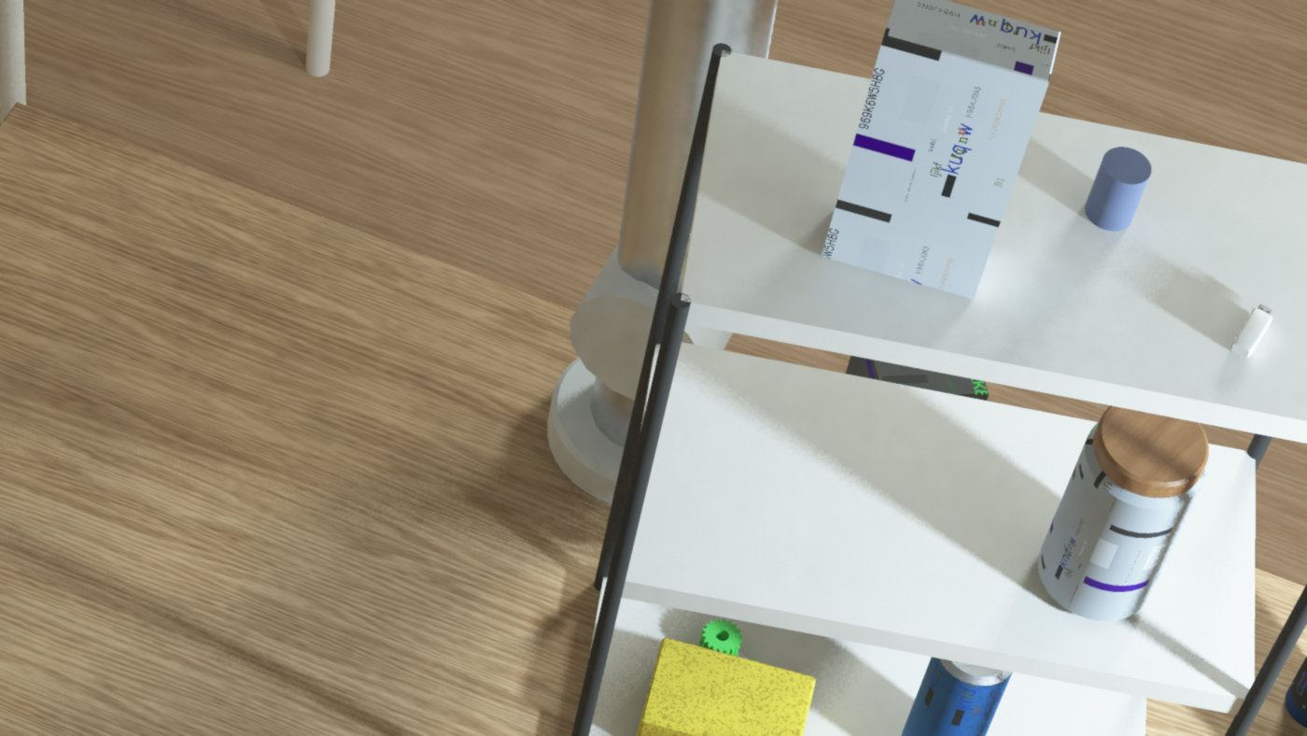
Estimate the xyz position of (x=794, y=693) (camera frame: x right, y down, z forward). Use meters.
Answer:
(0.096, 0.220, 2.075)

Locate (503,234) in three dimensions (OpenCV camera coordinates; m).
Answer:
(-0.171, -0.152, 3.493)

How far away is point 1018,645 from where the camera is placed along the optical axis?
6.062 feet

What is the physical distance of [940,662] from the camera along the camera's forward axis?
1996 mm

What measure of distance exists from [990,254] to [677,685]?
0.499m

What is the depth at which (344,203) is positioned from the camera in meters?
3.489

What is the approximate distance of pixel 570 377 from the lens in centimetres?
224.3

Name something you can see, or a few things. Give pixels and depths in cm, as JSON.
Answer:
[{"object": "plug", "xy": [1252, 331], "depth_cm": 166.7}, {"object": "box", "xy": [940, 143], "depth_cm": 158.0}]

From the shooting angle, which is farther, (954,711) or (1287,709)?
(1287,709)

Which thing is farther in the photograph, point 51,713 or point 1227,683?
point 51,713

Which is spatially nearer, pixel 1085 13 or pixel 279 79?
pixel 279 79

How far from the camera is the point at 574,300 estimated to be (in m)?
3.448

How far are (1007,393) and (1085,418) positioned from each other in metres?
0.091

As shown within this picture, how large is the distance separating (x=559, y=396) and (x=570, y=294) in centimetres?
122.6

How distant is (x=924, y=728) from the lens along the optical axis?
2.047m

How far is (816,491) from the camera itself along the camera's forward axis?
1.899 m

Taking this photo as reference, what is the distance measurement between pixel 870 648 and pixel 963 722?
145mm

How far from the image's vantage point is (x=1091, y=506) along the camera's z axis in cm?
179.3
